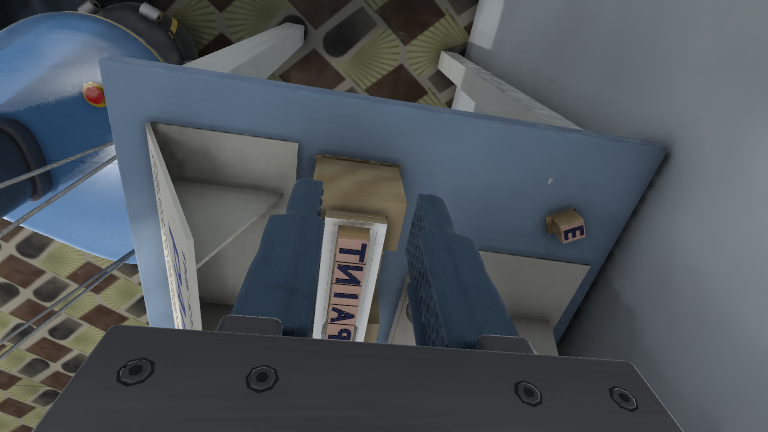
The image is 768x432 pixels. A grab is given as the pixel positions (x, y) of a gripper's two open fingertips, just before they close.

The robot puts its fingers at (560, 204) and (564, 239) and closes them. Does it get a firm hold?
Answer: Yes

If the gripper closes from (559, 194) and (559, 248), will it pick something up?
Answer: Yes

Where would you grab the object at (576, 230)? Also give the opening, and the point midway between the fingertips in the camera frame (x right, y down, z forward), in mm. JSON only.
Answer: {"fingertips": [[527, 228], [598, 218]], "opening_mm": 70, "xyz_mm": [174, 7, 367]}

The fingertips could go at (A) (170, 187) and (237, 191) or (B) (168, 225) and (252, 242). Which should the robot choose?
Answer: B

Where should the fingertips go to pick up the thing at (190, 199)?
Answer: [[183, 254], [243, 257]]

